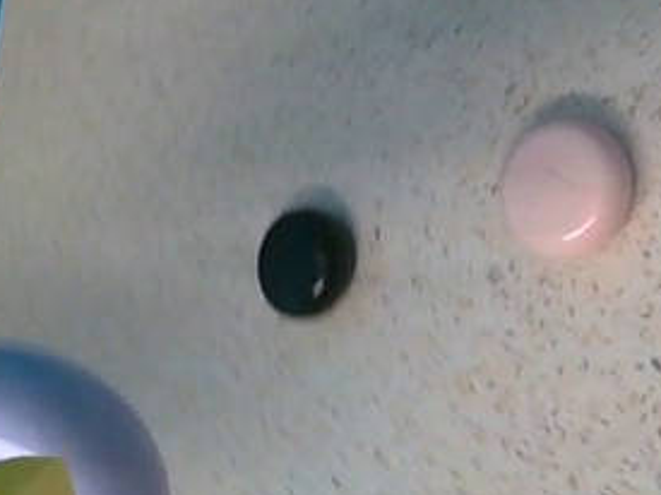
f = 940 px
- Estimate depth: the spot at column 520, row 279.
a. 0.347 m
b. 0.208 m
c. 0.124 m
- a
- Please tell me the depth of the spot at column 63, row 255 as seen from the camera.
a. 0.588 m
b. 1.210 m
c. 2.489 m
d. 5.122 m
- a
- The spot at column 421, row 8 — depth?
a. 0.189 m
b. 0.395 m
- b
- How far off is the spot at column 659, row 114 from whoever took this picture?
a. 0.311 m
b. 0.642 m
c. 0.151 m
- a
- Depth of the spot at column 49, row 267 from the viewer?
a. 0.295 m
b. 0.598 m
- b
- Need depth of the spot at column 378, row 457 from the camera.
a. 0.390 m
b. 0.816 m
c. 1.709 m
d. 0.186 m
- a
